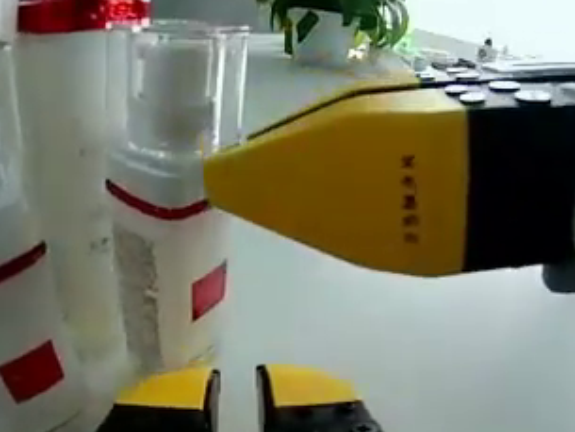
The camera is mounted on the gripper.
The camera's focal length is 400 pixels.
Prompt: Depth estimate for the spot at pixel (545, 49), please. Give it in mm. Answer in a sentence.
Response: The distance from the camera to the spot at pixel (545, 49) comes out to 1692 millimetres.

Prompt: How long would a straight line from the spot at pixel (557, 108) to the spot at pixel (85, 274) be, in mm? Answer in a sentence.
Response: Going straight from the spot at pixel (557, 108) to the spot at pixel (85, 274) covers 129 millimetres.

Prompt: What's the camera's distance to the spot at pixel (114, 323), in mm? Answer in a sentence.
Response: Judging by eye, the spot at pixel (114, 323) is 133 millimetres from the camera.

Prompt: What's the front-to-back distance from the spot at pixel (557, 108) to the spot at pixel (106, 398), relative to the camera, in mm? Answer in a sentence.
Response: The depth gap between the spot at pixel (557, 108) and the farther spot at pixel (106, 398) is 72 millimetres.

